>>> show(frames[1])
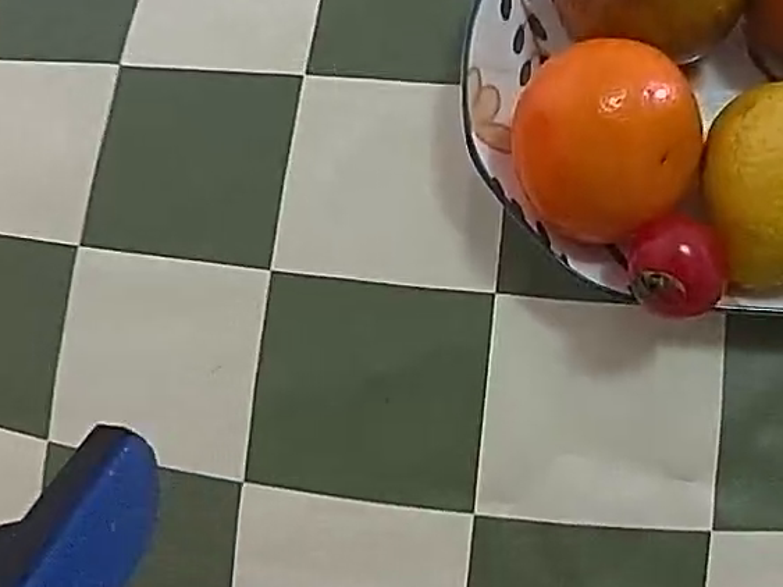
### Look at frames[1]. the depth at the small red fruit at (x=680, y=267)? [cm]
About 23.5 centimeters.

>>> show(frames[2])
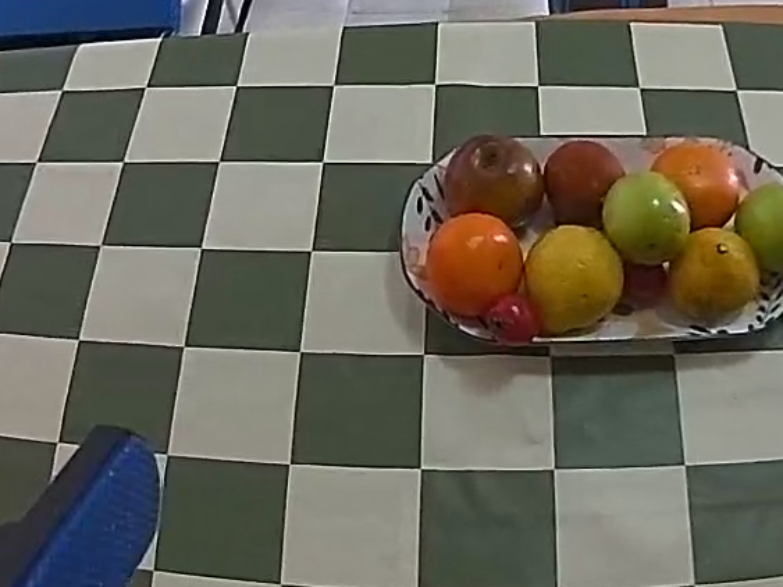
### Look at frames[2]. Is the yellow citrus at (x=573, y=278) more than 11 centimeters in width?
No.

